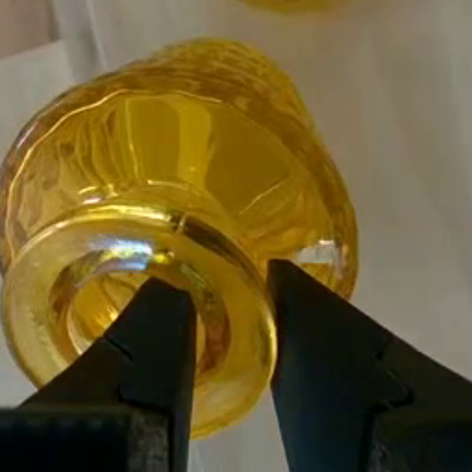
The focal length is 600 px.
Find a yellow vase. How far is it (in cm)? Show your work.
Pixel: (171, 182)
Edge pixels: (3, 330), (334, 164)
Size in the image = √((334 - 3)² + (330 - 164)²) = 370 px
Physical size ≈ 6.7 cm
Depth = focal length × physical size / size in the image = 600 × 6.7 / 370 = 10.9 cm
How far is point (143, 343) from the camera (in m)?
0.07
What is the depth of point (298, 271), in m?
0.10
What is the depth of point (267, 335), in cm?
9.3
